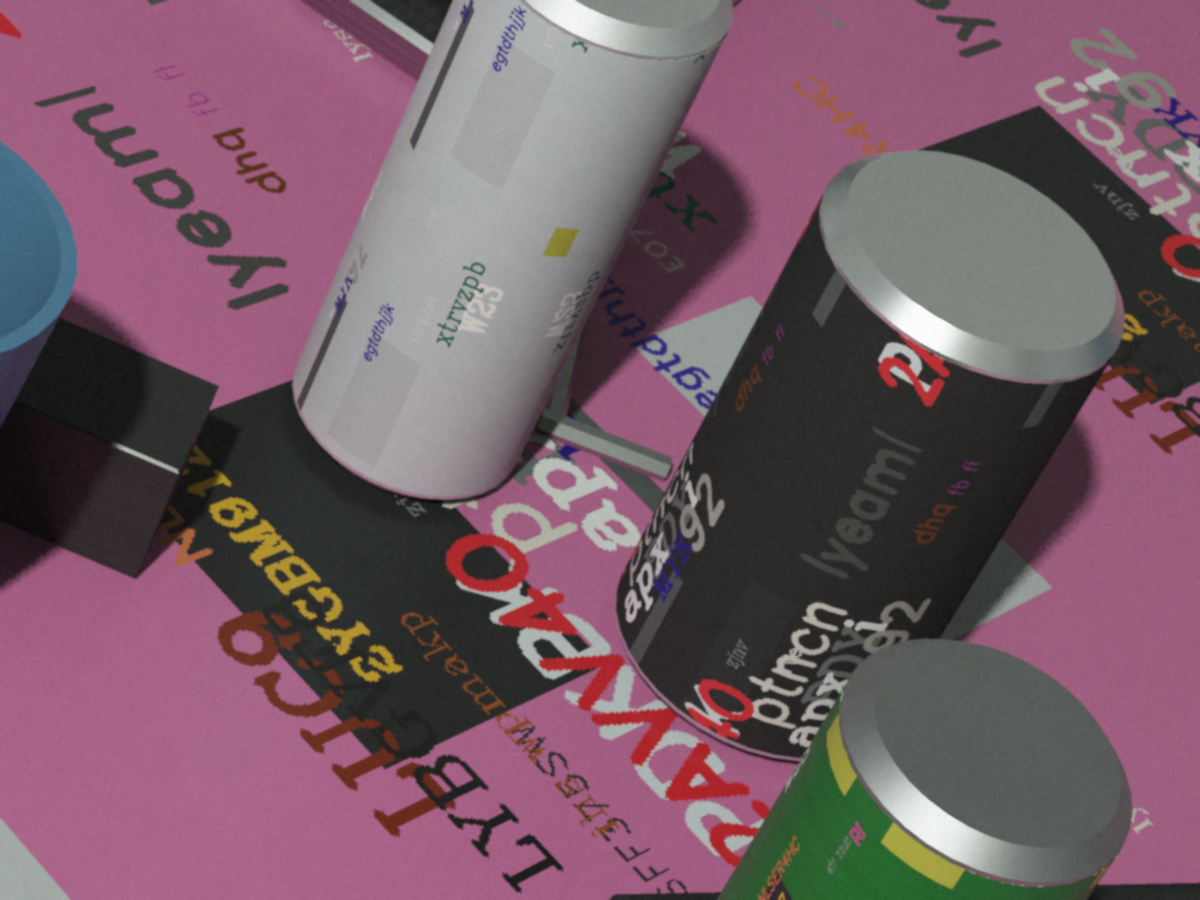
- distance camera to the can at pixel (866, 442): 0.75 metres
- 3D distance between the spot at (469, 146) and the can at pixel (866, 442): 0.10 metres
- est. distance the spot at (915, 552) to the spot at (717, 352): 0.15 metres
- distance between the spot at (632, 75) and the spot at (445, 225): 0.06 metres
- the spot at (717, 352) observed depth: 0.91 metres
- depth reading for the spot at (789, 359): 0.76 metres
